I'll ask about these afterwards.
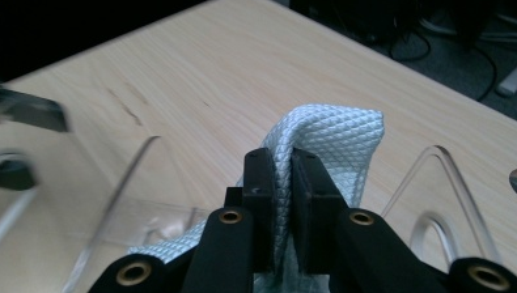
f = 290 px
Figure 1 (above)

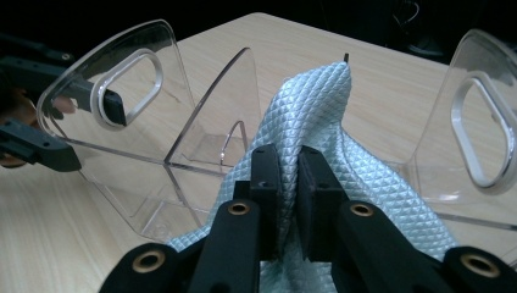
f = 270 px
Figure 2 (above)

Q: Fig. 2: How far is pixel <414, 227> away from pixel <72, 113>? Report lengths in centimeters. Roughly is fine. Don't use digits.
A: Nineteen centimetres.
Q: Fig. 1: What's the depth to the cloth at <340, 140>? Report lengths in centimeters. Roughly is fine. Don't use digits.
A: Eleven centimetres.
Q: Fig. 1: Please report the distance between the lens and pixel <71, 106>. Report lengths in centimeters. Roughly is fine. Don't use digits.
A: Thirty-seven centimetres.
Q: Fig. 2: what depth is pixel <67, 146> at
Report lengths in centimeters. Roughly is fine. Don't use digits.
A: Fifteen centimetres.
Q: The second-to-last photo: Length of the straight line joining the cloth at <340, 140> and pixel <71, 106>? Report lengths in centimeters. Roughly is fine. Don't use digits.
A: Thirty-eight centimetres.
